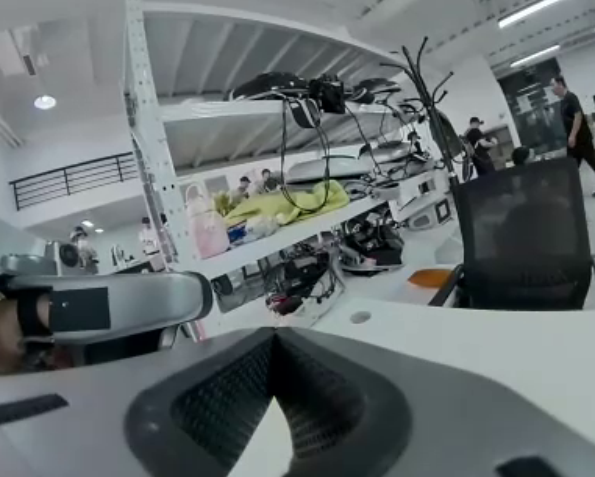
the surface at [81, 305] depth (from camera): 3.3 in
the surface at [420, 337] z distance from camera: 18.7 in
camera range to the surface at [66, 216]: 168.0 in
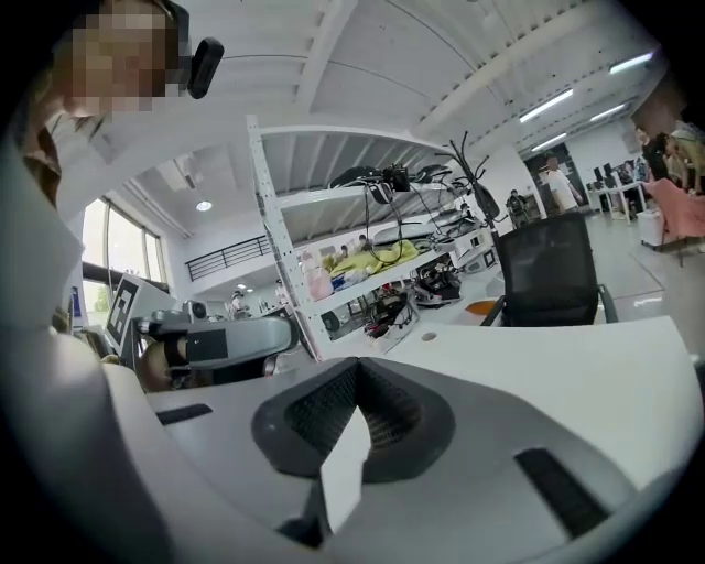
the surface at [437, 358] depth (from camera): 17.1 in
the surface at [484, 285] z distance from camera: 44.0 in
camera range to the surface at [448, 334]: 20.7 in
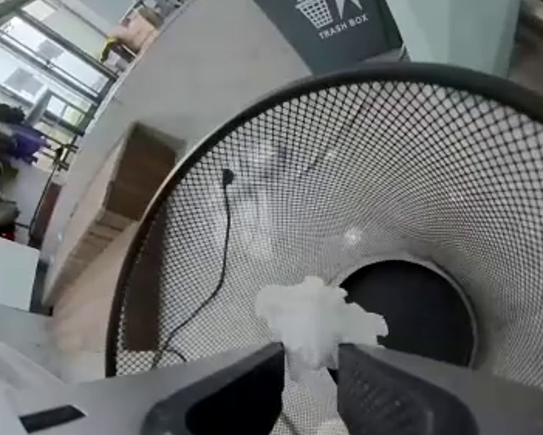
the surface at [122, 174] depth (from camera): 25.1 in
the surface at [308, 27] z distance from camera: 15.3 in
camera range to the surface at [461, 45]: 8.0 in
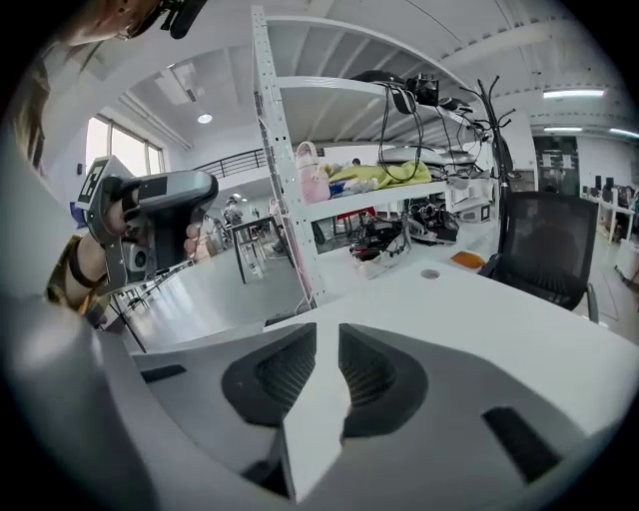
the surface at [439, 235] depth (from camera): 31.2 in
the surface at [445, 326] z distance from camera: 9.7 in
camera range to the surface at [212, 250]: 181.9 in
